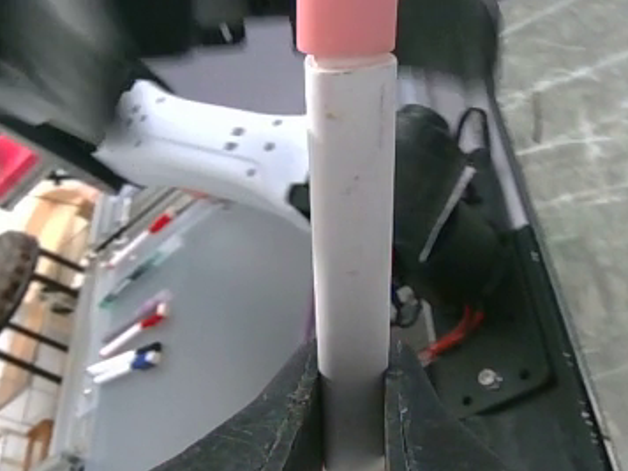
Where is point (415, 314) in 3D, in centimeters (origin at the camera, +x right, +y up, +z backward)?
(7.0, -5.5, -47.2)

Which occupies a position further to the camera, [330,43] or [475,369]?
[475,369]

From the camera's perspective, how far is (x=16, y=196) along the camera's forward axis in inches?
52.30

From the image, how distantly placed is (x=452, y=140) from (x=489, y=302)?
0.382ft

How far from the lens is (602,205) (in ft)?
1.365

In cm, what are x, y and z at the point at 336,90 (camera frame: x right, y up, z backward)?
(0.3, 1.9, -9.4)

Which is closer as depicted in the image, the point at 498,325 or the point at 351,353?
the point at 351,353

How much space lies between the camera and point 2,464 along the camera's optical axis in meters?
2.088

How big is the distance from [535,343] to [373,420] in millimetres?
293

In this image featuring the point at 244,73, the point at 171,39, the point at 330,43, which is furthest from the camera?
the point at 244,73

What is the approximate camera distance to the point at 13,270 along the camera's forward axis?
5.460 ft

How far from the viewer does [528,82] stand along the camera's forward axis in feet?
1.699

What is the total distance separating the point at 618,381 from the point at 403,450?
1.018 ft

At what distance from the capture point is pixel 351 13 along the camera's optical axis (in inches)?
3.44

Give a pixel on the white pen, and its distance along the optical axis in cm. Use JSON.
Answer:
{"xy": [346, 209], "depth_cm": 10.5}

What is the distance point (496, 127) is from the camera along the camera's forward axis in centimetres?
51.6

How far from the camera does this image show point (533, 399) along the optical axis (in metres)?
0.381

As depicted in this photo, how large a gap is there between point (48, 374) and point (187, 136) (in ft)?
5.161
